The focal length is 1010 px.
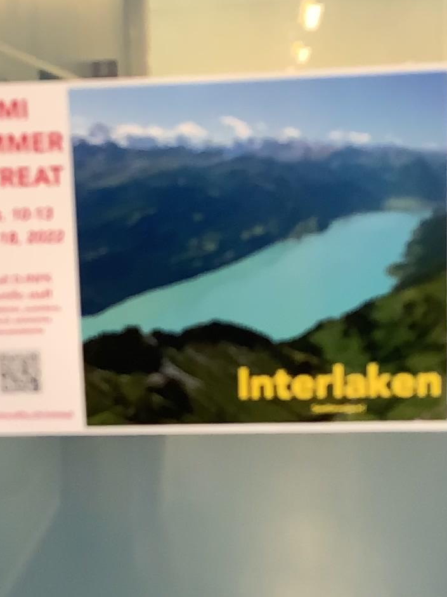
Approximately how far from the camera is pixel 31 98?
83cm

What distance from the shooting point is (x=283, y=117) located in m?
0.81

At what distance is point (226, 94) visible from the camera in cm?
81

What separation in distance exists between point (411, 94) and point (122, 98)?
0.78 feet

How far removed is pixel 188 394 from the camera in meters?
0.84

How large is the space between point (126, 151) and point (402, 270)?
244 mm

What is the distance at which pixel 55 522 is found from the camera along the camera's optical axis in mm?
4497

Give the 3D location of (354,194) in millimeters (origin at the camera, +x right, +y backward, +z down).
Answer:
(106, -812, -84)

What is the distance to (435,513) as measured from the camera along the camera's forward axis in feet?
14.9

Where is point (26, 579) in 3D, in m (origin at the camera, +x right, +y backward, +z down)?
(-0.77, -3.92, 1.10)

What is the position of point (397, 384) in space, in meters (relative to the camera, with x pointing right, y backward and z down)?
(0.14, -0.82, 0.07)

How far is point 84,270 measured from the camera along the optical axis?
833 millimetres

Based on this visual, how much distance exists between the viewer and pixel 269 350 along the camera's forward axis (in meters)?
0.84

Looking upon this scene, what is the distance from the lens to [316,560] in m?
4.06
